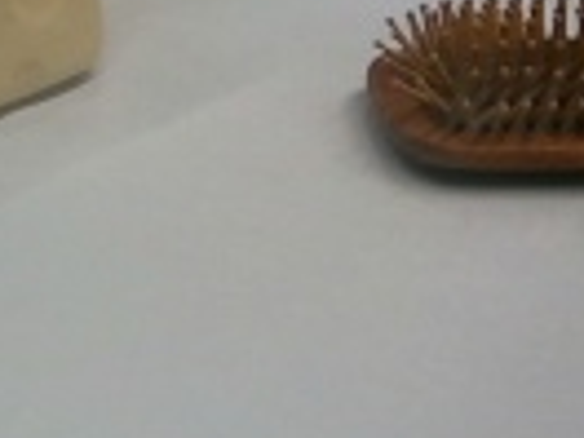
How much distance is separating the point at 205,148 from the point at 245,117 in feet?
0.10

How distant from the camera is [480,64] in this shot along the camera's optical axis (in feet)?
1.13

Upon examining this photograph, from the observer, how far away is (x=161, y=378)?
0.23 meters

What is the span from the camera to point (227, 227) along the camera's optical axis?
29.2cm

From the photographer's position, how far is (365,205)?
308 millimetres

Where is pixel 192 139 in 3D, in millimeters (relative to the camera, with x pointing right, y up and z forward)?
(-35, 28, 338)

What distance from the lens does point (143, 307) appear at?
0.840 feet

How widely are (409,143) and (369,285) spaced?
6.5 centimetres

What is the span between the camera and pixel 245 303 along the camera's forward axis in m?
0.26

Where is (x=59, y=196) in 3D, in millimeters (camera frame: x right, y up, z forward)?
(-74, 7, 300)

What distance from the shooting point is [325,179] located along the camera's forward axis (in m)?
0.32

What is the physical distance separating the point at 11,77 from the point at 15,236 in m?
0.08

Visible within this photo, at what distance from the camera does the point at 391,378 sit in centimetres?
24.3

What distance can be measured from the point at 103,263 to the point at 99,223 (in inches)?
0.84

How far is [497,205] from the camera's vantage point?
1.028ft

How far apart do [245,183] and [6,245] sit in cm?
8.1

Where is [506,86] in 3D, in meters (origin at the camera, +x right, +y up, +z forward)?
(0.067, 0.044, 0.337)
